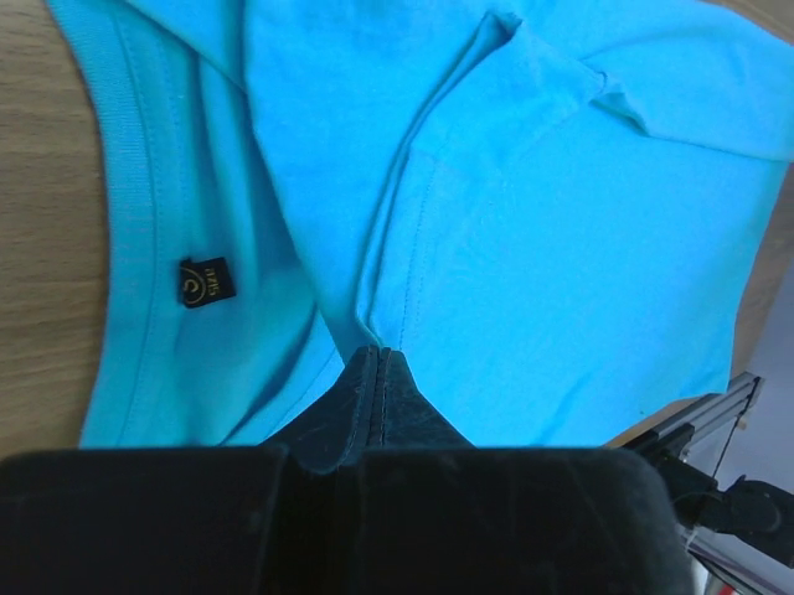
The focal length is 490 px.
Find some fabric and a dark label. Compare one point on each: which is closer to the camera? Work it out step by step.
Fabric: at (519, 195), depth ≈ 24.9 cm
Dark label: at (205, 282), depth ≈ 15.6 cm
Compare the depths: 15.6 < 24.9
Closer to the camera: dark label
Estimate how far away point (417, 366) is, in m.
0.245
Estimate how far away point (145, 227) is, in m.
0.147
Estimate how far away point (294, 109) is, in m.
0.159
